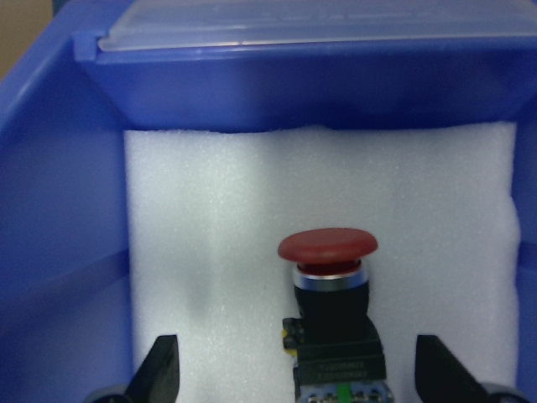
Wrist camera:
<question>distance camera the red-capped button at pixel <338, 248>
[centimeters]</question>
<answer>14.0</answer>
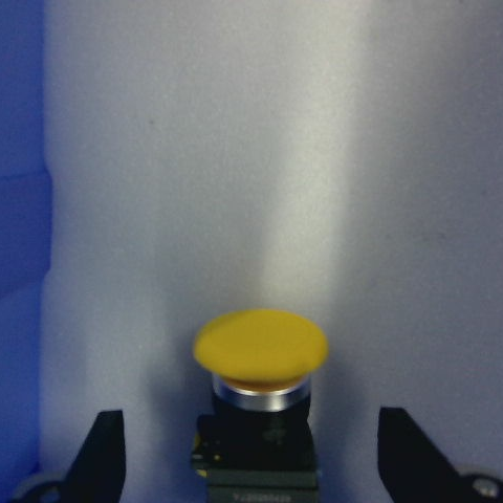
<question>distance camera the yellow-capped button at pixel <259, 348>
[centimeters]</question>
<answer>14.1</answer>
